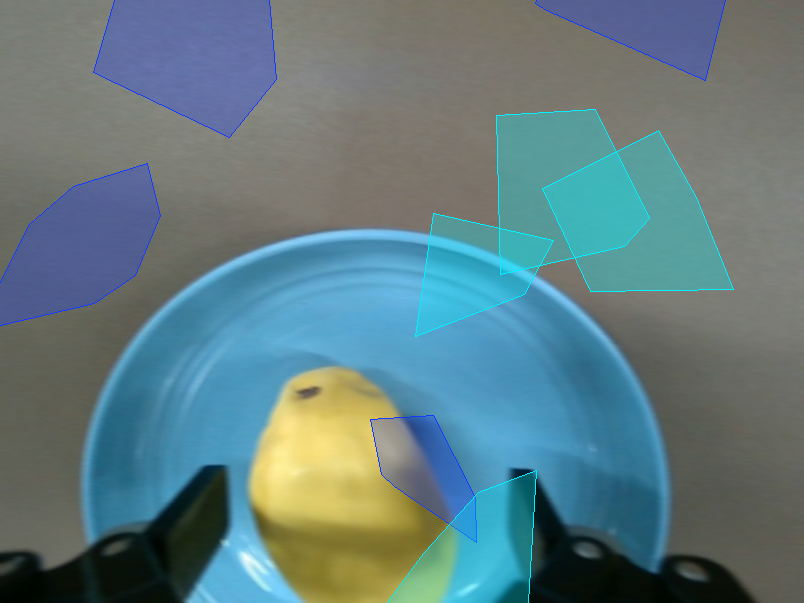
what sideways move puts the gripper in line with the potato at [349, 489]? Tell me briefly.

Roughly 0.4 cm left for the potato at [349, 489].

